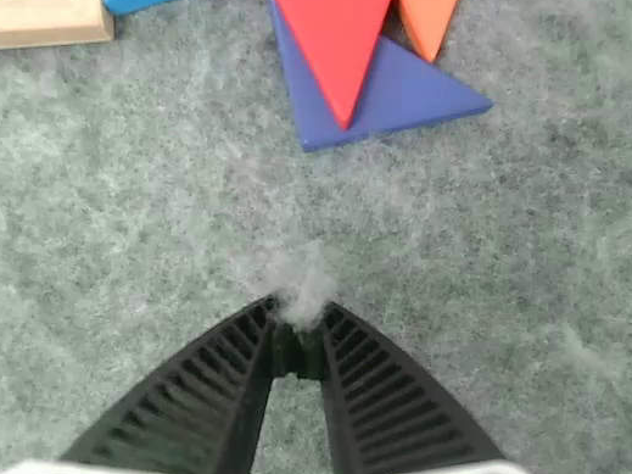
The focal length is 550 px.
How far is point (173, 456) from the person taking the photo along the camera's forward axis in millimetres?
81

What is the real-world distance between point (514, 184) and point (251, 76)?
0.070m

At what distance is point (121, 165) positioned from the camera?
0.437 feet

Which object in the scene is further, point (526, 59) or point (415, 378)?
point (526, 59)

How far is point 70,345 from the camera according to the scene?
0.131 metres

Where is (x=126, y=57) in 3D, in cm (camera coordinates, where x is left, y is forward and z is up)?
(4.6, 13.4, 4.4)

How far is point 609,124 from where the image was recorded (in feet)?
0.438

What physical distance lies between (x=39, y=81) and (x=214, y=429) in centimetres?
9.7

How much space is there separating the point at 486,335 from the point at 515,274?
0.054 ft

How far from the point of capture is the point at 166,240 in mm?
132

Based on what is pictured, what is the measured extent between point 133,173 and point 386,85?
0.064 meters

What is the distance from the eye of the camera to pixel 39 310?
132mm

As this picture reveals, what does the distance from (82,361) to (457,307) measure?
89 millimetres

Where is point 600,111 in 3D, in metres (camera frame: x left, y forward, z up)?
(-0.071, 0.134, 0.031)

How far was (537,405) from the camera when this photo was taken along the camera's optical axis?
0.428ft

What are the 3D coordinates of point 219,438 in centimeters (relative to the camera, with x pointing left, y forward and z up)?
(1.4, 8.5, -3.0)

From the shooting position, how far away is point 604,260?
0.132m

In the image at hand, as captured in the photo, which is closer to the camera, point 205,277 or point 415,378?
point 415,378

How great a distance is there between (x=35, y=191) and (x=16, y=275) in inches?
0.79

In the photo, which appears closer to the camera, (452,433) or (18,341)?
(452,433)

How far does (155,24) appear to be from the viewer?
0.135 m
